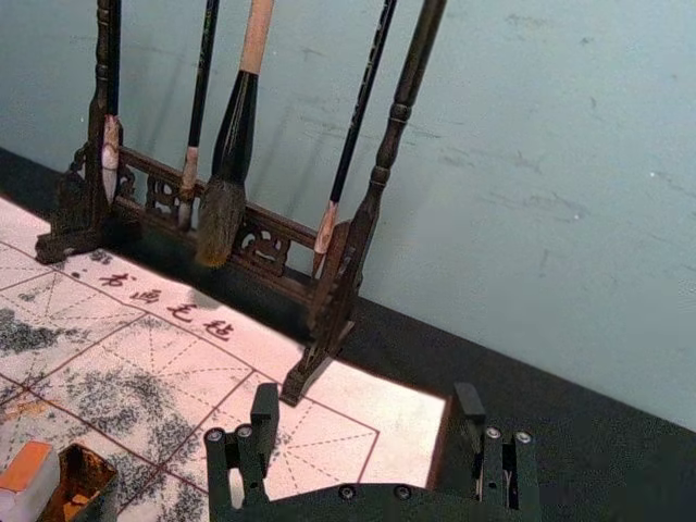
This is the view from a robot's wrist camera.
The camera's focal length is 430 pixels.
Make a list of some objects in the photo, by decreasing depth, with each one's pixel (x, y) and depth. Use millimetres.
- dark wooden brush stand: [84, 221]; 385 mm
- calligraphy brush: [111, 141]; 346 mm
- calligraphy brush: [186, 195]; 330 mm
- calligraphy brush: [222, 209]; 301 mm
- white calligraphy felt mat: [122, 360]; 292 mm

